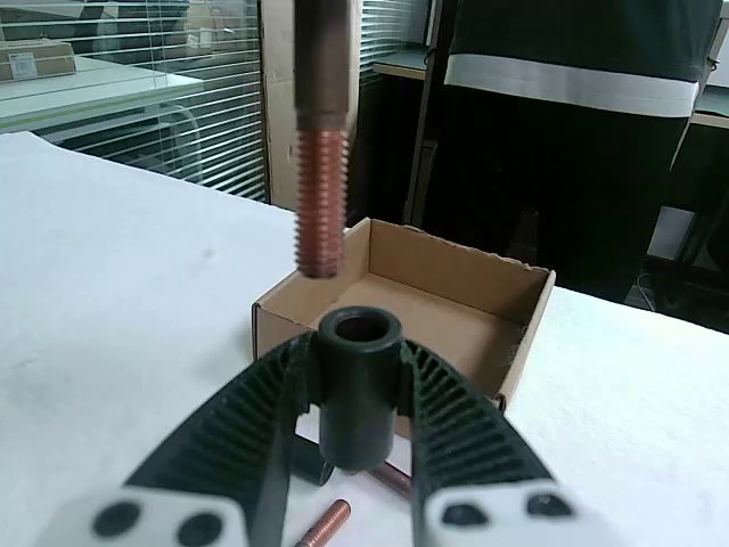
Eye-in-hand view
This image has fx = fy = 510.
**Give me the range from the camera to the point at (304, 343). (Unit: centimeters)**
about 12.7 cm

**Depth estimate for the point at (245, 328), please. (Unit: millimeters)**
about 362 mm

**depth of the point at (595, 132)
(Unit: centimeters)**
about 77.0 cm

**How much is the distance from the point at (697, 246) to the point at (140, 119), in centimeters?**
about 162.7 cm

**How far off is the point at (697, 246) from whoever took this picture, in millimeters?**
about 1642 mm

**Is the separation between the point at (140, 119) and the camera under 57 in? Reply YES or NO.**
YES

